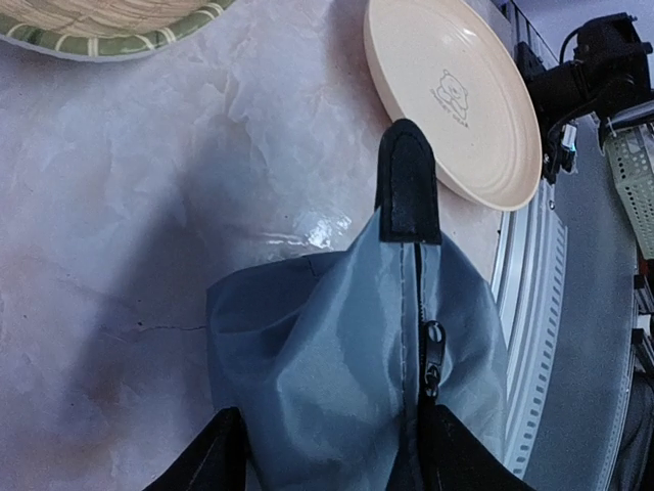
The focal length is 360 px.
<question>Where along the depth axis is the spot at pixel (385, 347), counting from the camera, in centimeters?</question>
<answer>8.8 centimeters</answer>
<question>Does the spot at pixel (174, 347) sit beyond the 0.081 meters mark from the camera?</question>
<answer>Yep</answer>
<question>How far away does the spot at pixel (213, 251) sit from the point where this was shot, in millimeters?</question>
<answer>148 millimeters</answer>
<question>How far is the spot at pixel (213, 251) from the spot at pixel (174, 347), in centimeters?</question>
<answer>4.4 centimeters</answer>
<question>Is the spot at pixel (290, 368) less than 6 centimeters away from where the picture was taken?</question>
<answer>Nope</answer>
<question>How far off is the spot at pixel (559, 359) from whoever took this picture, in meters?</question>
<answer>0.298 meters</answer>
